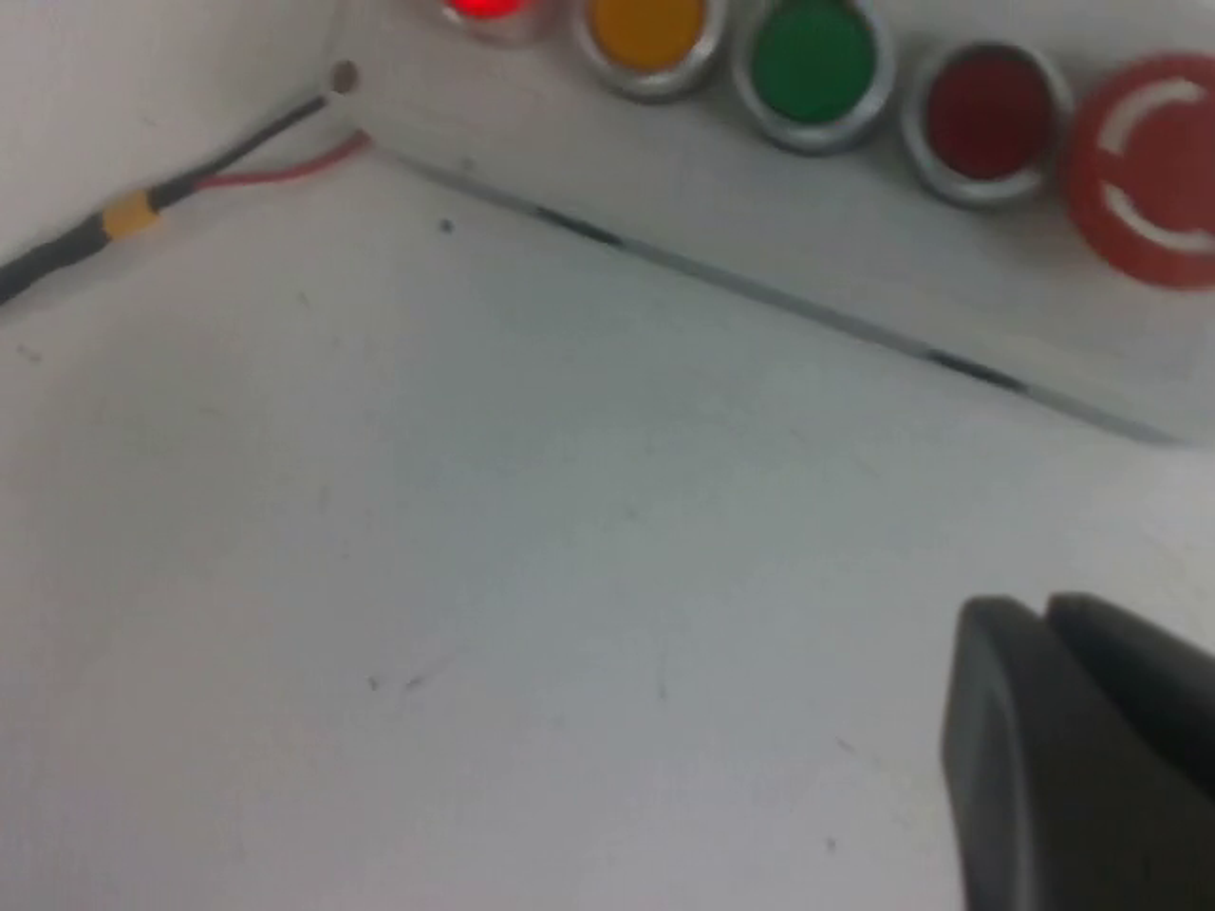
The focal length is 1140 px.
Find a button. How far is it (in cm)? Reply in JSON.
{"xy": [1136, 171], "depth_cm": 20.8}
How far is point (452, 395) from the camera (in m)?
0.315
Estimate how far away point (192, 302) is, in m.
0.332
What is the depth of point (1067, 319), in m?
0.229
